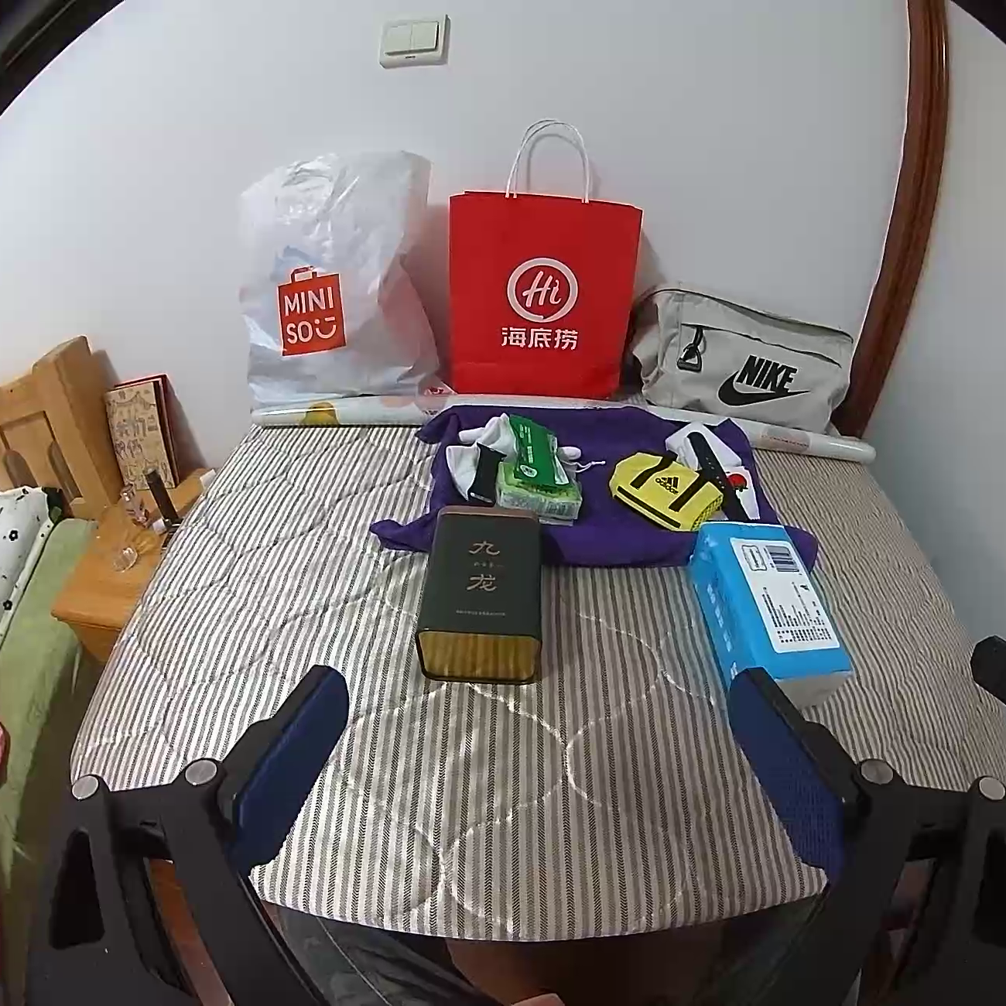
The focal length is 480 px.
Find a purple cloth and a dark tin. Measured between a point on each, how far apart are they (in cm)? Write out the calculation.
Purple cloth: pixel (609, 532), depth ≈ 39.9 cm
Dark tin: pixel (479, 590), depth ≈ 30.7 cm
Difference in the image plane ≈ 10.6 cm
Depth difference = 39.9 − 30.7 = 9.2 cm
Distance = √(difference in the image plane² + depth difference²) = √(10.6² + 9.2²) = 14.0 cm
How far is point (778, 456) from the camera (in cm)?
59.8
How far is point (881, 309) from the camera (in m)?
0.602
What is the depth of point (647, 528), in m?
0.441
